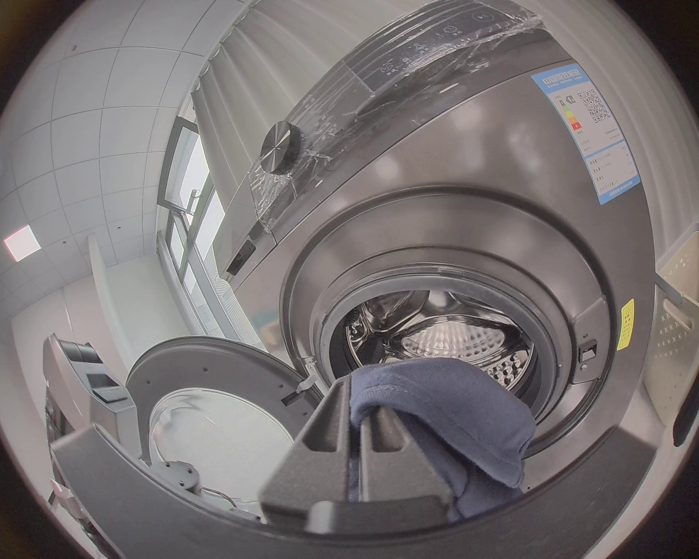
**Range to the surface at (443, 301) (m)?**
around 0.447 m

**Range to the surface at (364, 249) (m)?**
around 0.191 m

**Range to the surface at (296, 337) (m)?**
around 0.306 m

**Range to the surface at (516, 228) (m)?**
around 0.116 m

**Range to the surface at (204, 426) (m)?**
around 0.218 m

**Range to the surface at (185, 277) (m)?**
around 2.553 m

